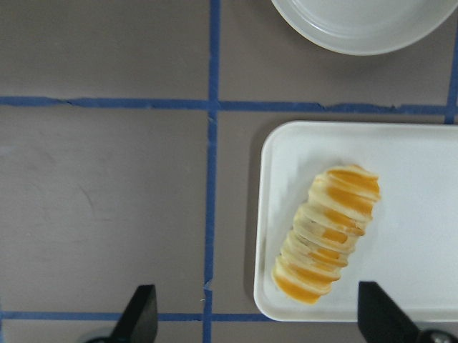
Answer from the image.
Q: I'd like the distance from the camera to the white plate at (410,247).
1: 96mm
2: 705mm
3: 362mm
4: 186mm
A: 3
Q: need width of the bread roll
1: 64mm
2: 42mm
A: 1
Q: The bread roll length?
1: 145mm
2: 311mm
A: 1
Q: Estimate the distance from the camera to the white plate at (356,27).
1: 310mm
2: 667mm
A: 1
